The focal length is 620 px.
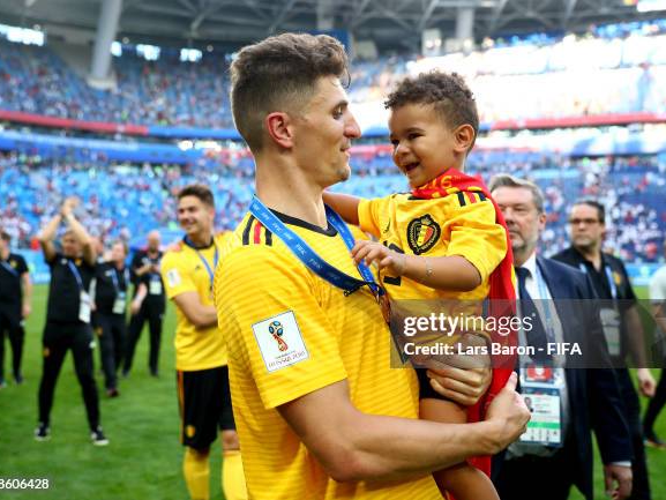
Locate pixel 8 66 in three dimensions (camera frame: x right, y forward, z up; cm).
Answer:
(-2302, 4361, 1302)

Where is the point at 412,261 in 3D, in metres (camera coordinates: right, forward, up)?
(0.24, 1.90, -0.04)

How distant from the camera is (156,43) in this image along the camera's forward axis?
170 ft

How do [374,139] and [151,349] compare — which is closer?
[151,349]

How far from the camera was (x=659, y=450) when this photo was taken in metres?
6.49

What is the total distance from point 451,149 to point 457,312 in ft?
2.29

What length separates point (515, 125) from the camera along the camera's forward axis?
145 feet

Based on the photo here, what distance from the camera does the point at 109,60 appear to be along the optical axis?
4655 cm

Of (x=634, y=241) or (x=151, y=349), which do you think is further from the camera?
(x=634, y=241)

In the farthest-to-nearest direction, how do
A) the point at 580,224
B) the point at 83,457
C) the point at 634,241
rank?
the point at 634,241, the point at 83,457, the point at 580,224

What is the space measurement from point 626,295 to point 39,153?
4221 centimetres

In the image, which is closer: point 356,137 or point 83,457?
point 356,137

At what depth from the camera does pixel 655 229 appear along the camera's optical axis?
110ft

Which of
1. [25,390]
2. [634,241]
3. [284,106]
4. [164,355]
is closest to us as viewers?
[284,106]

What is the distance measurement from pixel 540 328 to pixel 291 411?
1952mm

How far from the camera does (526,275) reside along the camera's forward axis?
336 centimetres

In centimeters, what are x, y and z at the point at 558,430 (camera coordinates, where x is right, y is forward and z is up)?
(113, 311, -90)

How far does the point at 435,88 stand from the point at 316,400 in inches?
53.6

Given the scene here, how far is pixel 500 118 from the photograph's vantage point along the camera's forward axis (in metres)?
44.4

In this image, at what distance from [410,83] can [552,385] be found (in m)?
1.73

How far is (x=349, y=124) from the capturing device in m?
1.80

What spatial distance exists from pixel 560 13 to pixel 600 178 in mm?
19269

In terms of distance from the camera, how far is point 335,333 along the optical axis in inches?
64.3
